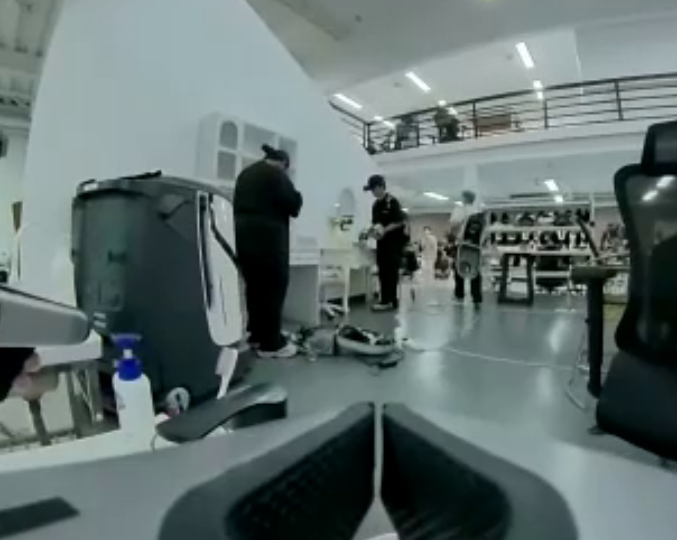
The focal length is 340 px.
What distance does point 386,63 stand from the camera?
6.364 meters

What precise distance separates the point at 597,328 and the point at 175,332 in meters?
1.546

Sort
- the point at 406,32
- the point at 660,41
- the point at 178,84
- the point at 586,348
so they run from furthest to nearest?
the point at 406,32, the point at 660,41, the point at 178,84, the point at 586,348

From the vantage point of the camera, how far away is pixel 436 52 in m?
5.686

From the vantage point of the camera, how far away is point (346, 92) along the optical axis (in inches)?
301.36

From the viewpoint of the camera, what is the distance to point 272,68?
320.1 cm

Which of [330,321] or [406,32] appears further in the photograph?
[406,32]

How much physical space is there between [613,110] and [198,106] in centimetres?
565.0

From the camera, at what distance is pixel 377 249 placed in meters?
4.035

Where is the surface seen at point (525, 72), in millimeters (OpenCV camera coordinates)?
(3886, -4156, 5741)

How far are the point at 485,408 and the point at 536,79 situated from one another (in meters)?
7.369

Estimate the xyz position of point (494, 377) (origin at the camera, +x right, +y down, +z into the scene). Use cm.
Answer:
(88.8, 64.3, 181.1)

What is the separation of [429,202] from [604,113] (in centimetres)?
367.8

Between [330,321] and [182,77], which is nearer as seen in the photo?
[182,77]

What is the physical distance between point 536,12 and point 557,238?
401.3cm

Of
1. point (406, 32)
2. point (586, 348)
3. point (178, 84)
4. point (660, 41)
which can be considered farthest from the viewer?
point (406, 32)

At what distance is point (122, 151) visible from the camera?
2192mm

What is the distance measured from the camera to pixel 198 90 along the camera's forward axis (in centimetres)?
261.6

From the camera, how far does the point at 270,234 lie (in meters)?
2.151

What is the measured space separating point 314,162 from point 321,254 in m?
1.107

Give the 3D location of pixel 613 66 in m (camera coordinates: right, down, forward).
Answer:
(4.522, -3.371, 3.930)

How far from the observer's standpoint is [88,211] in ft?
4.602

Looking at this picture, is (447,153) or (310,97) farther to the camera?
(447,153)
